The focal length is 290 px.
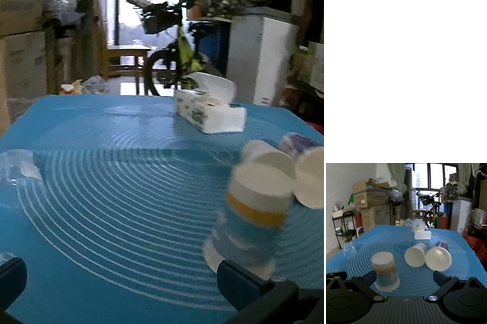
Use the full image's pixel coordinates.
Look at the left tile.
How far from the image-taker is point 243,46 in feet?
5.934

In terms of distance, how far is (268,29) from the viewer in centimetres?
146.5

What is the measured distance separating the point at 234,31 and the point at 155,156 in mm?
1904

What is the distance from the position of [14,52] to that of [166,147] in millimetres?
898

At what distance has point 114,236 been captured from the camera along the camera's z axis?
0.268 meters

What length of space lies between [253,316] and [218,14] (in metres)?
2.341

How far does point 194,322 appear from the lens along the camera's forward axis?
19.1 centimetres

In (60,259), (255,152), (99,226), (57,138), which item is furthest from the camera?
(57,138)

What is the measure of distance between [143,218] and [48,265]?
0.365ft

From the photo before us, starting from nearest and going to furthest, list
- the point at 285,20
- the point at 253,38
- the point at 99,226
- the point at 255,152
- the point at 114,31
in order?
the point at 99,226 < the point at 255,152 < the point at 285,20 < the point at 253,38 < the point at 114,31

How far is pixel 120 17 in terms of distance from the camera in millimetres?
3029

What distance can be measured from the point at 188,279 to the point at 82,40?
2.237 m

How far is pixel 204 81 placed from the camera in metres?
0.558

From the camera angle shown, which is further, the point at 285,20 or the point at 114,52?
the point at 114,52

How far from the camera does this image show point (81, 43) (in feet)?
6.855

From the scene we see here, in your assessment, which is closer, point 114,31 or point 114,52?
point 114,52

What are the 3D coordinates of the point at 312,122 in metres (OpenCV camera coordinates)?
(0.742, -0.208, 1.288)

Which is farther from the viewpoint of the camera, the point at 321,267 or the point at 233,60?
the point at 233,60

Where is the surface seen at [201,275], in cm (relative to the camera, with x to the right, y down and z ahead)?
(3.6, 9.6, 23.4)

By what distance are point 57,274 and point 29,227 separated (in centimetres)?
7.2

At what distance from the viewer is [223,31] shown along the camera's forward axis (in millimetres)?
2141

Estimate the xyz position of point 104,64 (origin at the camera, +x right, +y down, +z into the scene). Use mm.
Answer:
(-431, -770, 2157)

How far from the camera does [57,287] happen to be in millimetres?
205
